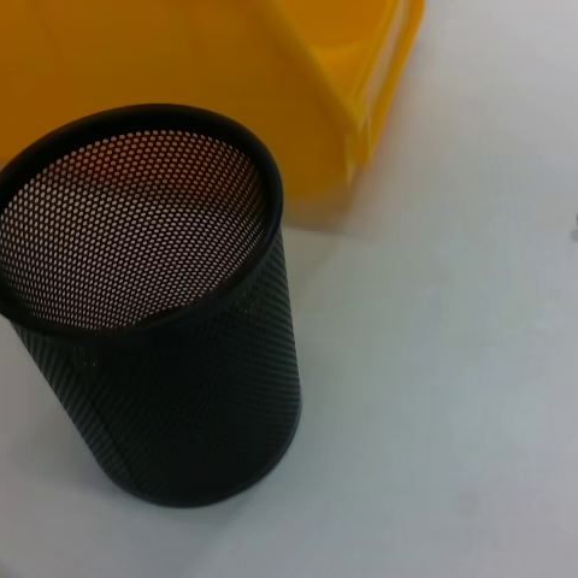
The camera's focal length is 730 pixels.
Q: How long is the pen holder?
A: 12.8 cm.
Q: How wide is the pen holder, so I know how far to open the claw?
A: 7.8 cm.
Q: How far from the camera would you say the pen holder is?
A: 17.4 cm.
